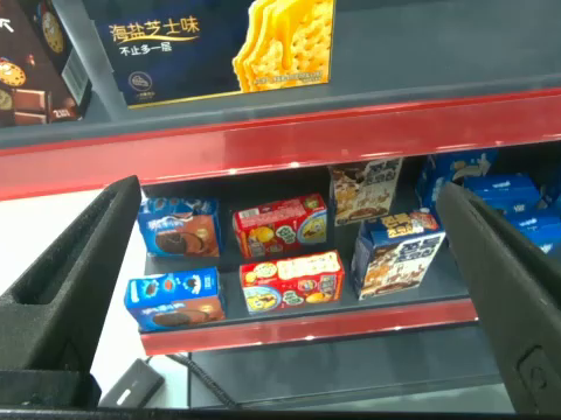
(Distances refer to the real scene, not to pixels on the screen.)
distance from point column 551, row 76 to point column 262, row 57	0.223 m
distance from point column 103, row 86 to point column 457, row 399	1.133 m
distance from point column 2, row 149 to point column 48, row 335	0.261 m
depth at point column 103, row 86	0.298 m
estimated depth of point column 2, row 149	0.267 m
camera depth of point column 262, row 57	0.269 m
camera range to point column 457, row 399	1.040 m
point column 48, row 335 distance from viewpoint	0.070 m
